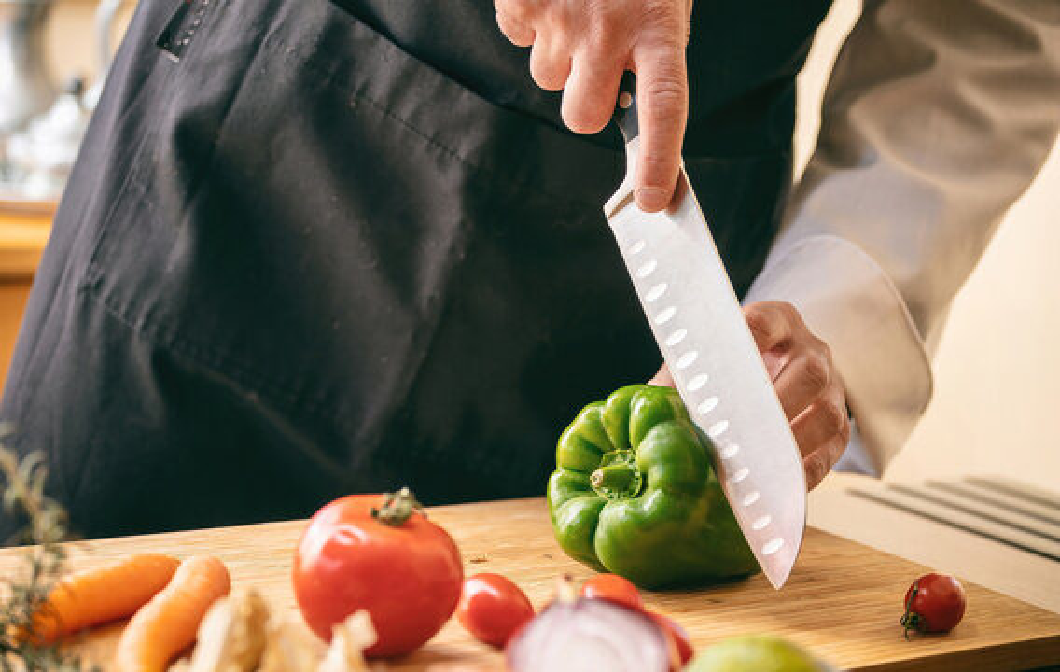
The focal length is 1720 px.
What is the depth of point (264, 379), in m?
0.925
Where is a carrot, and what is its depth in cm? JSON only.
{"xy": [101, 596], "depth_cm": 69.1}
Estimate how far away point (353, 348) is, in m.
0.927
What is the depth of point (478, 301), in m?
0.920
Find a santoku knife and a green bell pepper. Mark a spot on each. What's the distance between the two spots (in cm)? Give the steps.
Santoku knife: pixel (713, 359), depth: about 76.4 cm
Green bell pepper: pixel (644, 493), depth: about 79.8 cm
Difference across the image: about 6.9 cm
Depth difference = 79.8 - 76.4 = 3.4 cm
Straight-line distance = sqrt(difference across the image^2 + depth difference^2) = sqrt(6.9^2 + 3.4^2) = 7.7 cm
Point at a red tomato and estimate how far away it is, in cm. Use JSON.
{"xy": [377, 572], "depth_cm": 66.7}
